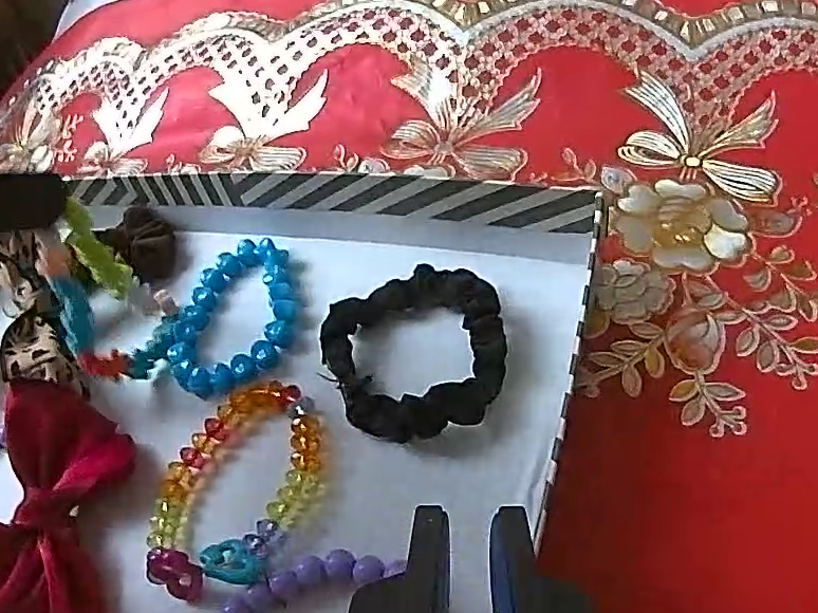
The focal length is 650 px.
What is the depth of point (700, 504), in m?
0.179
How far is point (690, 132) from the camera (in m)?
0.256
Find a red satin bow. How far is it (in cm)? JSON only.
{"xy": [23, 579], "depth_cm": 18.1}
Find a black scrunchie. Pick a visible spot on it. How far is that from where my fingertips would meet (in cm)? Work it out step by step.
Where the fingertips would meet: at (460, 542), depth ≈ 12.9 cm
Black scrunchie: at (451, 403), depth ≈ 19.5 cm
Ahead = object depth - fingertip depth = 19.5 - 12.9 = 6.6 cm
Right of the fingertips ≈ -0.2 cm
Down from the fingertips ≈ -2.4 cm
Straight-line distance = sqrt(ahead^2 + right^2 + down^2) = sqrt(6.6^2 + (-0.2)^2 + (-2.4)^2) = 7.0 cm
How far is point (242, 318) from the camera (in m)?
0.246
